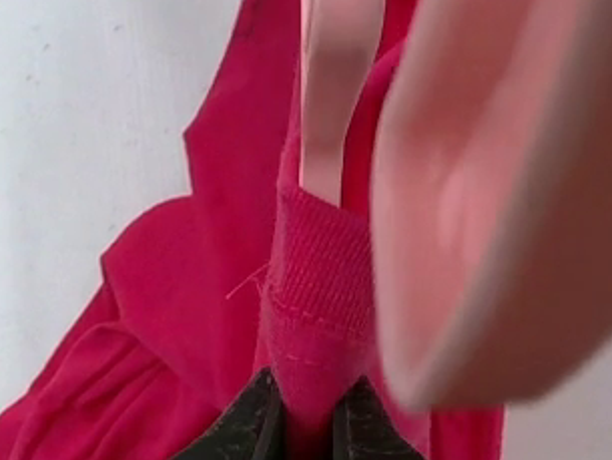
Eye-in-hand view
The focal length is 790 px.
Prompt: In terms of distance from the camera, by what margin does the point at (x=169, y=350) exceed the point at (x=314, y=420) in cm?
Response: 23.7cm

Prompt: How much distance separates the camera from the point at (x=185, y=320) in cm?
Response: 35.5cm

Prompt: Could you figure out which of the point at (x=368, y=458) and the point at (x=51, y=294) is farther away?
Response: the point at (x=51, y=294)

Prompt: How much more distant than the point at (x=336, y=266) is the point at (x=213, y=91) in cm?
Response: 25.3cm

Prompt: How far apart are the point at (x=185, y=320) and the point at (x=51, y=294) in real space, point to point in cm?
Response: 10.3cm

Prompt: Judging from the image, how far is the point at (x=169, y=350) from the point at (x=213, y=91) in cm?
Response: 12.3cm

